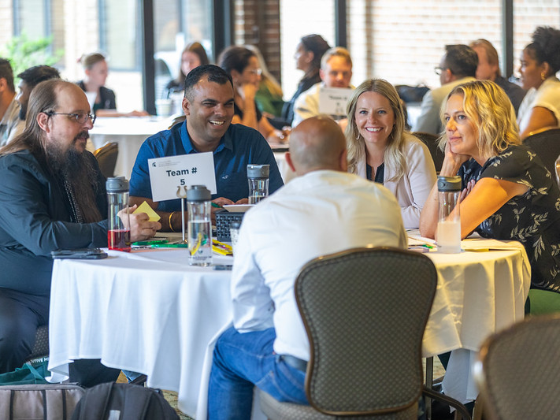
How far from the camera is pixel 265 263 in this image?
436 cm

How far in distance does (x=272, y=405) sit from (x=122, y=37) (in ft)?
47.8

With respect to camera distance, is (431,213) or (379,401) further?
(431,213)

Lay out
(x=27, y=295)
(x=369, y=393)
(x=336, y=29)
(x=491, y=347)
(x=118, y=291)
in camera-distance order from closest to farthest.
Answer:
(x=491, y=347)
(x=369, y=393)
(x=118, y=291)
(x=27, y=295)
(x=336, y=29)

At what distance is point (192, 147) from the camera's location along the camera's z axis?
7087mm

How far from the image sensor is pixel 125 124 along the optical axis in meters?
13.5

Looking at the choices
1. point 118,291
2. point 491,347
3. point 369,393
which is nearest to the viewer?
point 491,347

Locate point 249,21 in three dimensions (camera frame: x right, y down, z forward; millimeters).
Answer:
(-315, -1928, 16918)

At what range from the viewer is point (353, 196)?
432cm

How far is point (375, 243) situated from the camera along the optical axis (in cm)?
433

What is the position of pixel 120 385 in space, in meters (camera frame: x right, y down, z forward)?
(-0.49, 0.54, 5.07)

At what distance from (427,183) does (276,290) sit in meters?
2.74

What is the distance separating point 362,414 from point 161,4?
44.2 ft

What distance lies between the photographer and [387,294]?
416 cm

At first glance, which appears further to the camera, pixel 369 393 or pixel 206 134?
pixel 206 134

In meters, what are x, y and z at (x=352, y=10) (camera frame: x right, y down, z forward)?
(0.82, -2.26, 18.73)

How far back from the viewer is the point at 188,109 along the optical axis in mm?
7091

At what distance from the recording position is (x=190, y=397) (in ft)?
16.5

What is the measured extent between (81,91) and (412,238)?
1.37 m

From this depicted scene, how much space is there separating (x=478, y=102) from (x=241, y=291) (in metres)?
1.97

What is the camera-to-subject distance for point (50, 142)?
615 cm

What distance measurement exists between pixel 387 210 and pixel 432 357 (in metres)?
1.54

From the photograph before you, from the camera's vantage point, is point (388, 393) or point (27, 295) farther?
point (27, 295)
